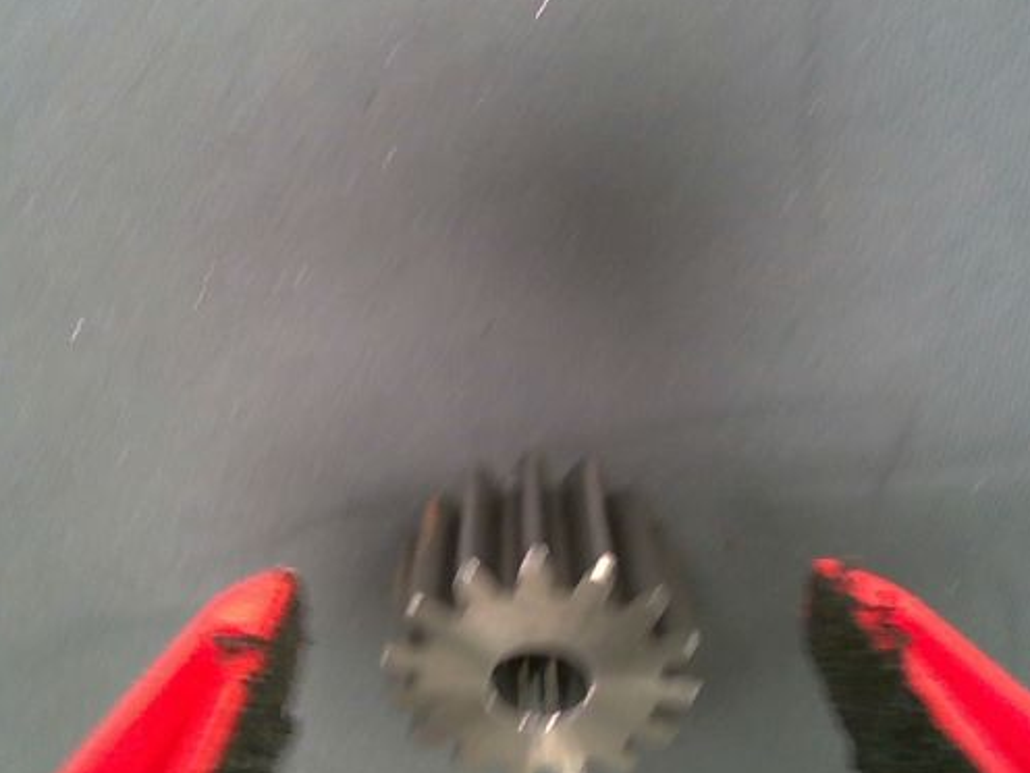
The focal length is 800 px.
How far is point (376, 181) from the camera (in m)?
0.118
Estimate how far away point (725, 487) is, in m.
0.139
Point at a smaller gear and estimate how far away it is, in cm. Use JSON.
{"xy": [547, 649], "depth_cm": 9.9}
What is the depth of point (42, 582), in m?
0.150
